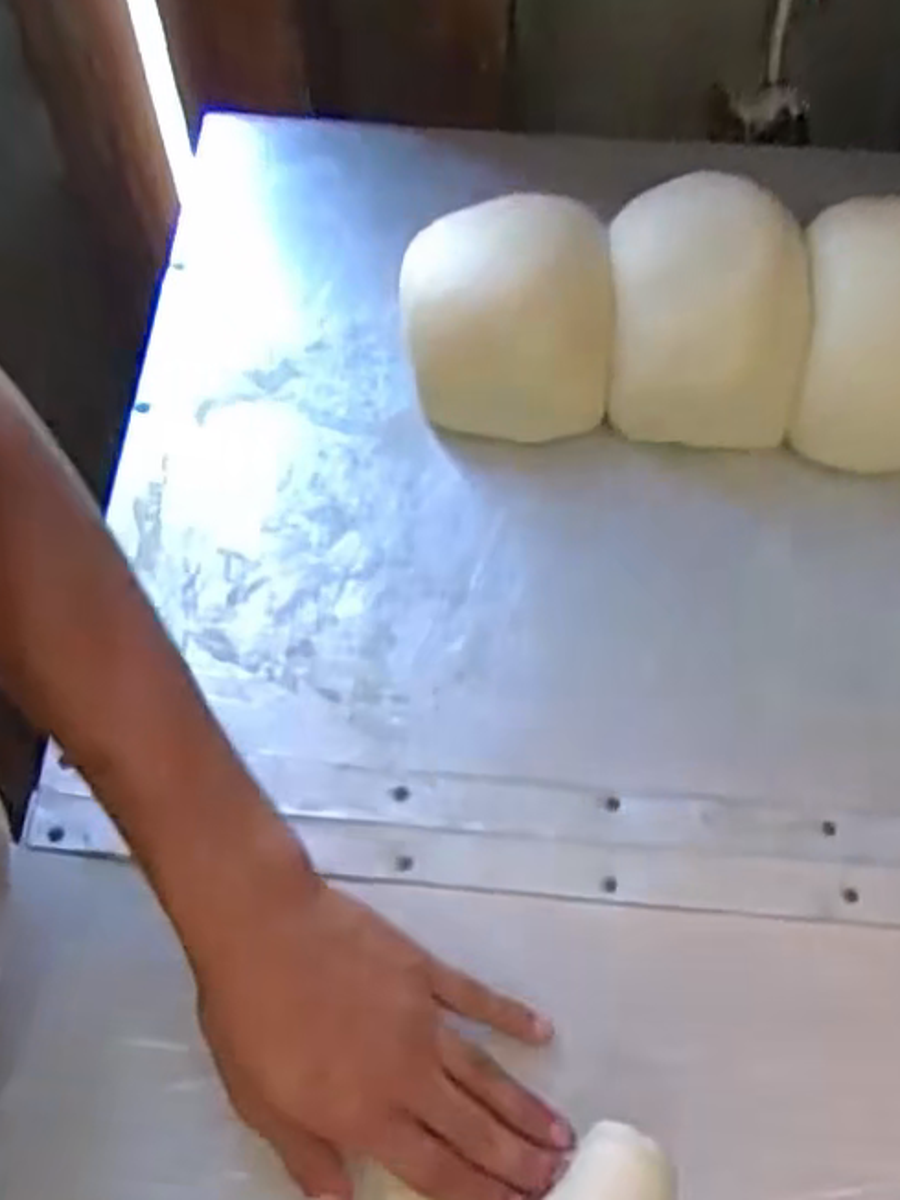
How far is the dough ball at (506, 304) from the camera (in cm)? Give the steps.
Edges: (511, 193), (511, 442)
Actual size ~ 12.7 cm
Apparent size = 442 - 193 = 249 px
Focal length ~ 1150 px
Distance from the camera = focal length * actual size / apparent size = 1150 * 12.7 / 249 = 58.7 cm
